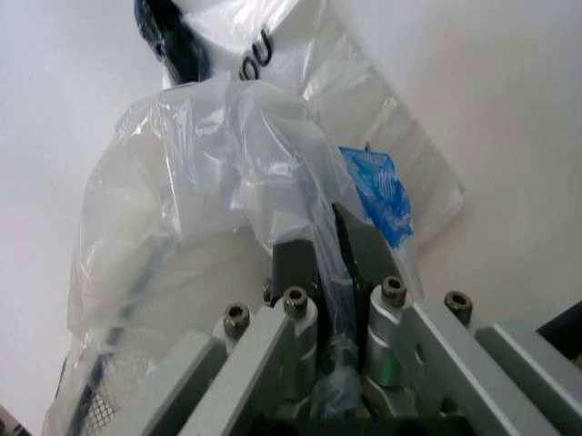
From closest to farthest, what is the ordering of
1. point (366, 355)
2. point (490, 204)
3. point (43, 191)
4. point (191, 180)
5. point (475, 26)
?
point (366, 355) → point (191, 180) → point (475, 26) → point (490, 204) → point (43, 191)

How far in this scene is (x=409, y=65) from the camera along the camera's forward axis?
0.328 m

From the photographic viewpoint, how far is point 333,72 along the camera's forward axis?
33.0 centimetres

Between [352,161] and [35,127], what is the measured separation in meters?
0.504

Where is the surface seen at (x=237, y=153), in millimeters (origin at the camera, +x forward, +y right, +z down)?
(131, -23, -22)

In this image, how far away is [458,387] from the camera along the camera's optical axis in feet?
0.211

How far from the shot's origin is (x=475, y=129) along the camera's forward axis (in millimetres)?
334

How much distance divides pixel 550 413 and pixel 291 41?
321 millimetres

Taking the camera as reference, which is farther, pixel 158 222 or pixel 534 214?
pixel 534 214

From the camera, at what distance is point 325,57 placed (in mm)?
327

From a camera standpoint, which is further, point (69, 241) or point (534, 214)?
point (69, 241)

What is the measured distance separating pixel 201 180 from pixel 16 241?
57.3 centimetres

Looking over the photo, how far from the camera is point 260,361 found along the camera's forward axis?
68mm

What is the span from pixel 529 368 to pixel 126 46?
45.3 centimetres

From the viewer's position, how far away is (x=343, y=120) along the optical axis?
339mm

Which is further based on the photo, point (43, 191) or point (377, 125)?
point (43, 191)

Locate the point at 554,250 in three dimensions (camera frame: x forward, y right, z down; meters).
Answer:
(0.356, 0.324, 0.029)

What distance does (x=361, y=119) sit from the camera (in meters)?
0.338

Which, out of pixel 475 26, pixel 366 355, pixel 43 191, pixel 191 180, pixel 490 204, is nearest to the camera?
pixel 366 355

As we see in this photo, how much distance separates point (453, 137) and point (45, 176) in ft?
1.927

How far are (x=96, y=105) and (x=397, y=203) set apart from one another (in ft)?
1.404

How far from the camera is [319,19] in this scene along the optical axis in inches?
12.50

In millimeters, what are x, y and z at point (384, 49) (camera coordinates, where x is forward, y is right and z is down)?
(328, 106, -142)
